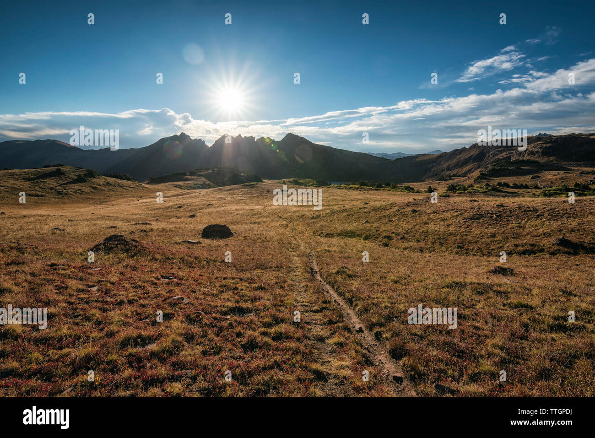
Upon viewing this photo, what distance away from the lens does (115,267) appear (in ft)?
59.1

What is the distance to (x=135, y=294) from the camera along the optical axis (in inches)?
548

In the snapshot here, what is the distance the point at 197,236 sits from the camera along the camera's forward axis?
34.6 m

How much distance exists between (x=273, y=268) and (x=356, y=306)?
9.27 meters

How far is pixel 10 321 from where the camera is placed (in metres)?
9.56

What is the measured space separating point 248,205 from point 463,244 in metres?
53.1

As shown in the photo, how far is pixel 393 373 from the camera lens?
351 inches

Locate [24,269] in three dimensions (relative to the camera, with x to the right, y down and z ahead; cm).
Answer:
(-1568, 291, 1435)

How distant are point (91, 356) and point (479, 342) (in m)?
14.6

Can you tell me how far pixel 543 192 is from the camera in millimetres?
64812

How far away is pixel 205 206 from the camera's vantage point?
233 ft

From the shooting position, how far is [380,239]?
34844mm

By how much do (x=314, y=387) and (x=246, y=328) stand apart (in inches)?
182

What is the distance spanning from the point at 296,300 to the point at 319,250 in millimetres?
13894

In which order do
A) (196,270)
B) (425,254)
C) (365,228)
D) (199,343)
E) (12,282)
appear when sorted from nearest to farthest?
(199,343) < (12,282) < (196,270) < (425,254) < (365,228)

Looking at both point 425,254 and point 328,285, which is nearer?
point 328,285

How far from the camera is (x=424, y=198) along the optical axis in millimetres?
51688

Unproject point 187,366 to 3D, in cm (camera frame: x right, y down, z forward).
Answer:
(-375, 505, 857)

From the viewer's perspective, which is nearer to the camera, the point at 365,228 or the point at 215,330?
the point at 215,330

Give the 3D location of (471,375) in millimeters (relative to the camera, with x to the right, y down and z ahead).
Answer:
(5914, 5314, 8523)

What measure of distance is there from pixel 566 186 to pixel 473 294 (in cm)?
8795
